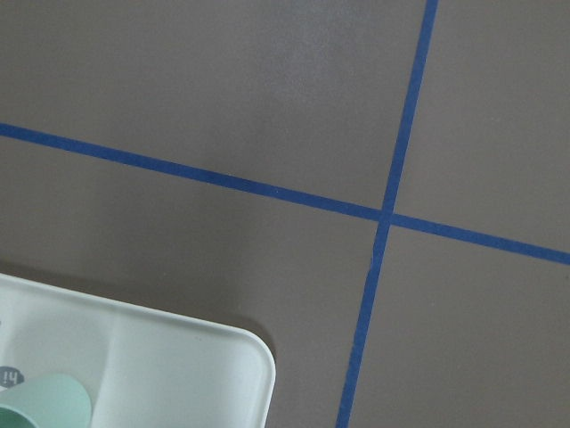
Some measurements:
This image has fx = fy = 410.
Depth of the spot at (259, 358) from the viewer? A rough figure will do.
32 centimeters.
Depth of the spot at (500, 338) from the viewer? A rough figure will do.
33 centimeters.
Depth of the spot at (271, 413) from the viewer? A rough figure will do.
32 centimeters.
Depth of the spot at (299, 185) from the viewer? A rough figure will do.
33 centimeters.
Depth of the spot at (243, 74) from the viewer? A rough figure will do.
33 centimeters.
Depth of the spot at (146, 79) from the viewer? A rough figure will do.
33 centimeters.
